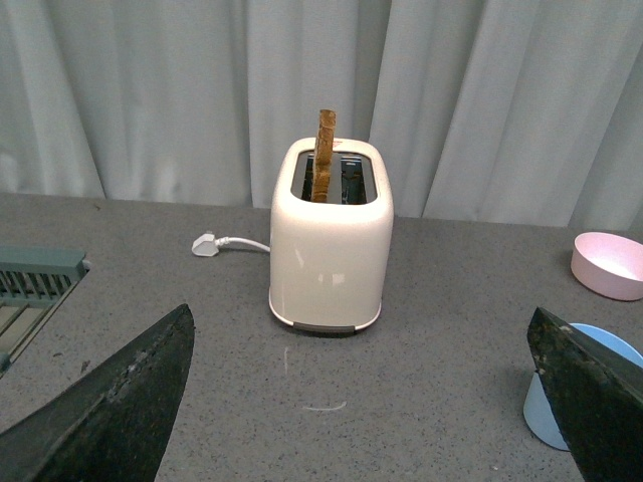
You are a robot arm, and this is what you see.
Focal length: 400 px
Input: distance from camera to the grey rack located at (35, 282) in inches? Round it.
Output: 22
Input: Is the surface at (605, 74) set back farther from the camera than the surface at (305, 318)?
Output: Yes
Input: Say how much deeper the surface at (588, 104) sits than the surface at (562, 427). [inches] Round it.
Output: 20
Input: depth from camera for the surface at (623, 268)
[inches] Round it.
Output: 24
